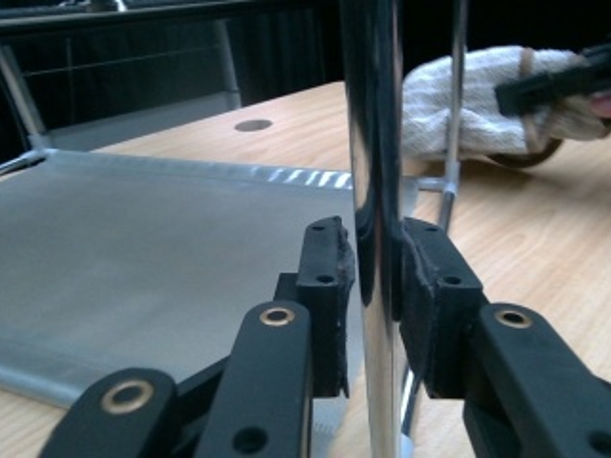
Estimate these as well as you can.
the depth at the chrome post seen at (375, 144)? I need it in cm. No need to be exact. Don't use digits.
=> eight centimetres
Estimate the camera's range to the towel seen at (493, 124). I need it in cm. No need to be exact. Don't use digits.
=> thirty-two centimetres
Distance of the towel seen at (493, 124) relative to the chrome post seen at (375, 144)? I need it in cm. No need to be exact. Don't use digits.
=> twenty-nine centimetres
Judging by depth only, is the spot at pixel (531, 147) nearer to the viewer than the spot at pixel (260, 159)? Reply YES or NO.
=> YES
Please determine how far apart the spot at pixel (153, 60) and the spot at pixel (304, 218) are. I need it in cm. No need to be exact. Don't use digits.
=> one hundred seventy-three centimetres
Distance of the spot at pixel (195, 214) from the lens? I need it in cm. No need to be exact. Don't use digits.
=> thirty-six centimetres
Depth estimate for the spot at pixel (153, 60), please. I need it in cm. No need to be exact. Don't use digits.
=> one hundred seventy-nine centimetres
